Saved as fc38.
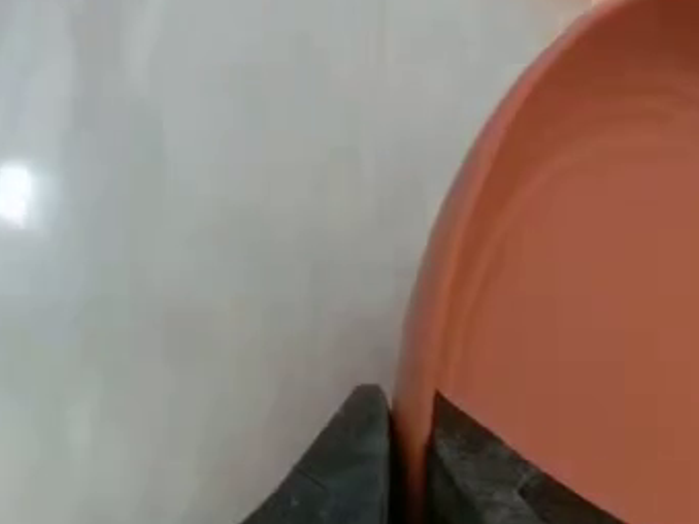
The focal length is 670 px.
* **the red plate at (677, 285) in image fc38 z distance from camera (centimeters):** 16.9
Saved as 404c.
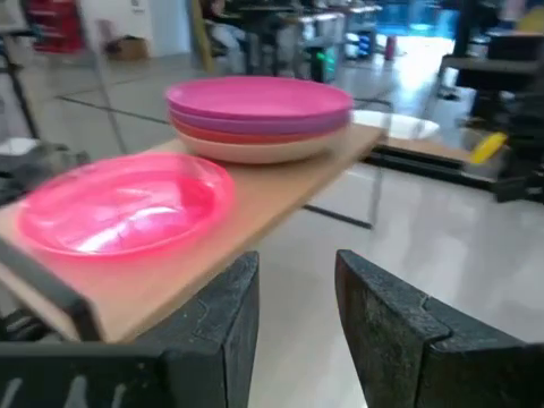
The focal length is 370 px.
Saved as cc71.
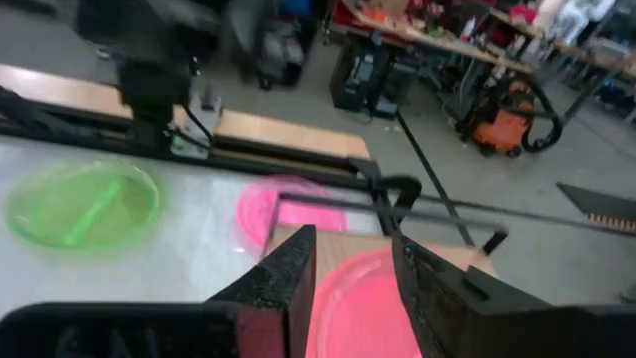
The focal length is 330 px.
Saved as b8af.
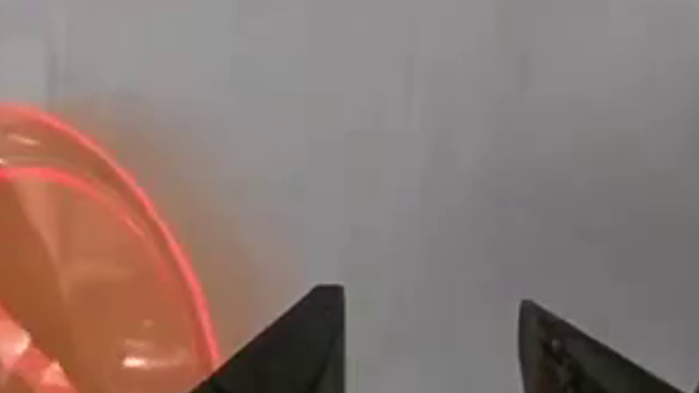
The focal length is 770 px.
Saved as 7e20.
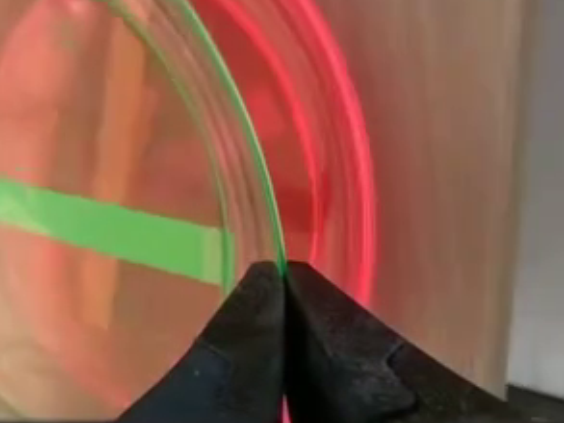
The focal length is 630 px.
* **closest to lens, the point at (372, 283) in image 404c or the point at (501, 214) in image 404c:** point at (372, 283) in image 404c
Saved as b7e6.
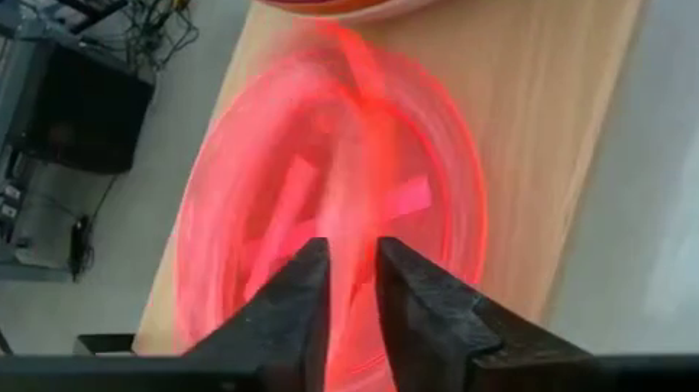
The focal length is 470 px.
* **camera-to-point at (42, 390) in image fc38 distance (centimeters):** 14.5
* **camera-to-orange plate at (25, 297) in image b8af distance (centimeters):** 23.5
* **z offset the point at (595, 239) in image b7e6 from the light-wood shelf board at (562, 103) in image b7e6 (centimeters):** 12.0
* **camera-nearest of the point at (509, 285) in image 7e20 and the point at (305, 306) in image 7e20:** point at (305, 306) in image 7e20
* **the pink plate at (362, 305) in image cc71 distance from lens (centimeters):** 21.4
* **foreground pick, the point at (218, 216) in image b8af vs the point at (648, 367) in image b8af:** point at (648, 367) in image b8af
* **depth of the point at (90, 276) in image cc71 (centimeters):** 31.9
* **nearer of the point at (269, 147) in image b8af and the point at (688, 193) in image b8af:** point at (688, 193) in image b8af
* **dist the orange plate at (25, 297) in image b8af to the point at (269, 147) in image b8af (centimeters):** 10.1
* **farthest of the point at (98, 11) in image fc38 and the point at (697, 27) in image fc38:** point at (98, 11) in image fc38
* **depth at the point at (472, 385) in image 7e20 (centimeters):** 6.5
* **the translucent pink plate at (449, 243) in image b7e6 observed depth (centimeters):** 16.1
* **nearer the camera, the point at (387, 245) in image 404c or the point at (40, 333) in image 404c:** point at (40, 333) in image 404c
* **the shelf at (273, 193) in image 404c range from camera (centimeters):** 31.9
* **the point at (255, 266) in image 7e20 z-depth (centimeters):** 10.0
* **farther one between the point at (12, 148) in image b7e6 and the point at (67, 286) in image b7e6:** point at (67, 286) in image b7e6
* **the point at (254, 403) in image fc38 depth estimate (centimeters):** 16.4
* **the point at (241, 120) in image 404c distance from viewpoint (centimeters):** 31.3
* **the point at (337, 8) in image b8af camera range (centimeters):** 17.9
